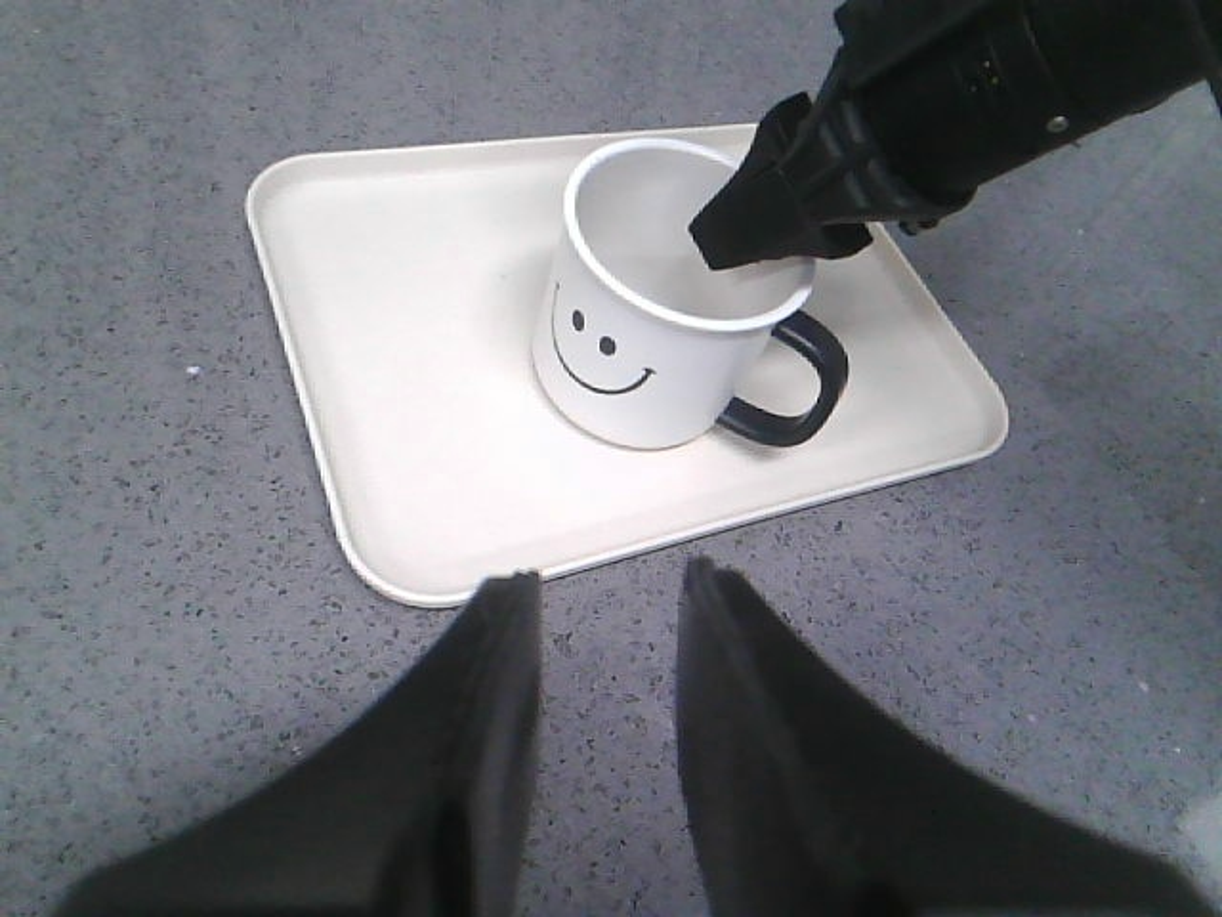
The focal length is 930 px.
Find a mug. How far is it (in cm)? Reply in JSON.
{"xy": [646, 342], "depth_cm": 31.5}
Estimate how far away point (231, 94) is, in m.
0.444
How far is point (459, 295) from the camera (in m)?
0.404
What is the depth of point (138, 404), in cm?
34.0
